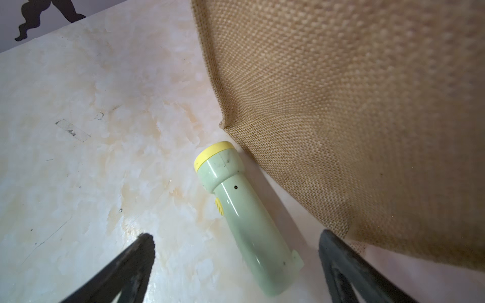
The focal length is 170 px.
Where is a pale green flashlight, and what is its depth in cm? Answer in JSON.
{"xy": [244, 215], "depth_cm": 14.2}
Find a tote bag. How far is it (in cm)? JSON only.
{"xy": [341, 105], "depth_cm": 8.2}
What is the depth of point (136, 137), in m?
0.23
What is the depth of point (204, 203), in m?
0.18
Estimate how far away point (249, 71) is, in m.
0.11
